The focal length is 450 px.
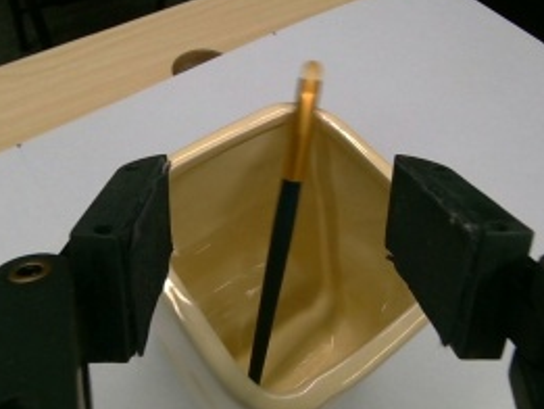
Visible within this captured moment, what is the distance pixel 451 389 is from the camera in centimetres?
22.4

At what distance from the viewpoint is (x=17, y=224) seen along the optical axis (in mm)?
242

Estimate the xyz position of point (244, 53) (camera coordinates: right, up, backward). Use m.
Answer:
(-0.020, 0.113, -0.334)

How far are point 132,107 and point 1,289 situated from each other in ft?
0.81

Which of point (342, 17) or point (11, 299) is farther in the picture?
point (342, 17)

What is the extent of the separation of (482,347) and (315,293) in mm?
141

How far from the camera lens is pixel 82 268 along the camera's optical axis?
74mm

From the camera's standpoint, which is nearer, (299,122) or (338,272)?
(299,122)

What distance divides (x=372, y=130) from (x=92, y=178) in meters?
0.18

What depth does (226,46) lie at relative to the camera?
0.37 metres

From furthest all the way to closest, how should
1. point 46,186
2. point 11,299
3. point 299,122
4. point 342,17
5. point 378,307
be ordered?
point 342,17, point 46,186, point 378,307, point 299,122, point 11,299

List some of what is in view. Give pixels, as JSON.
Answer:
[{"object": "cream square cup", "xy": [301, 380]}, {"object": "slim stick", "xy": [284, 224]}]

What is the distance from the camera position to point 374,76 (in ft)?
1.11

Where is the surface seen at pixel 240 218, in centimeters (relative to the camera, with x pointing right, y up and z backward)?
(-1.3, -0.5, -18.4)

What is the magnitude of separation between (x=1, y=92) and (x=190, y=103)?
146 millimetres

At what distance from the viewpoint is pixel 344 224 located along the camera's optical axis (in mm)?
180

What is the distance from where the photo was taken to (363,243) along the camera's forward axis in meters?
0.18

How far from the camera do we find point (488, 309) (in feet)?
0.26
